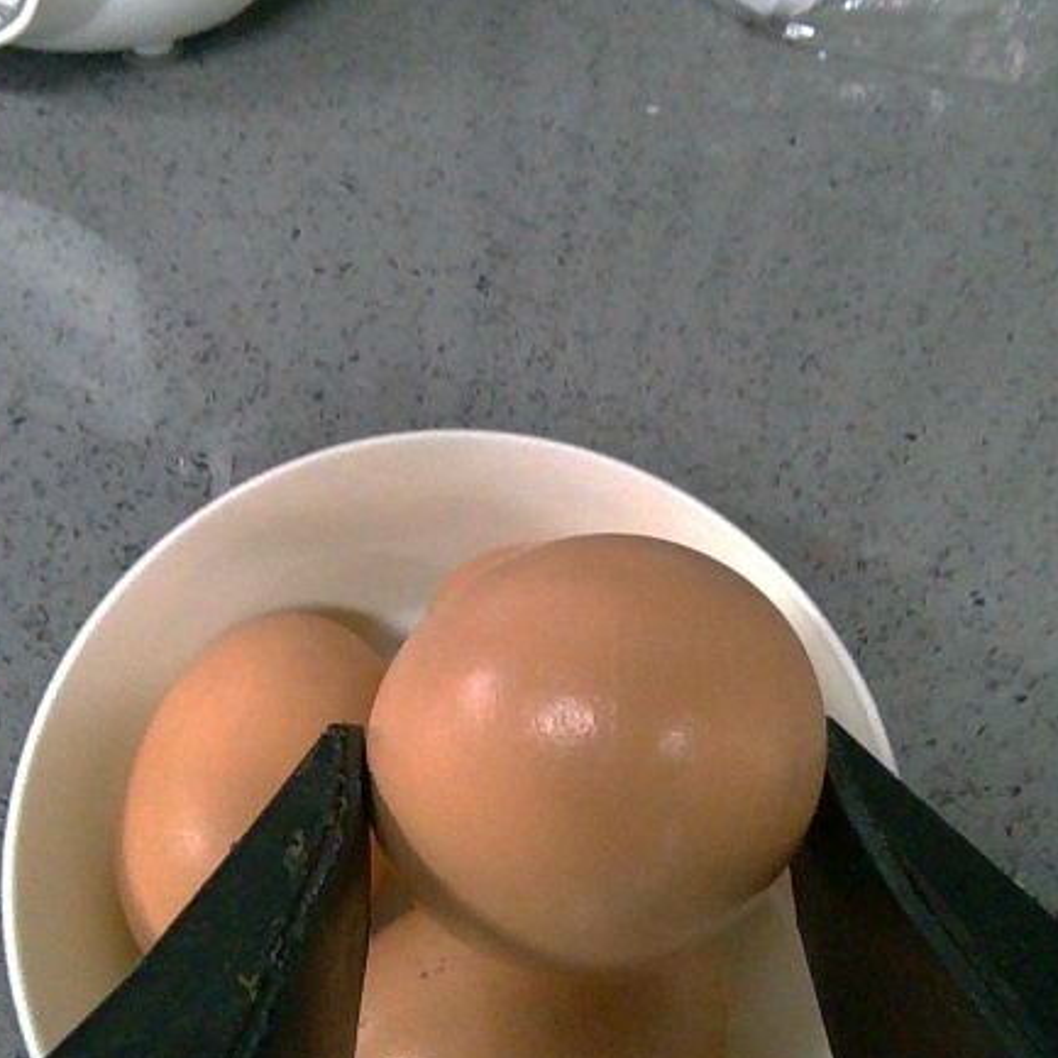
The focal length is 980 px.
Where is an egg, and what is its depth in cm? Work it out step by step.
Location: (599, 724)
Endpoints: (370, 751), (824, 751)
Apparent size = 824 − 370 = 454 px
Actual size ≈ 4.1 cm
Depth = focal length × actual size ÷ apparent size = 980 × 4.1 ÷ 454 = 8.9 cm
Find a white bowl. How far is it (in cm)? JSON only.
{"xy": [355, 529], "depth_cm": 16.0}
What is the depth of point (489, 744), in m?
0.083
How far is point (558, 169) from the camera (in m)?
0.269
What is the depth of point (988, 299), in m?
0.248
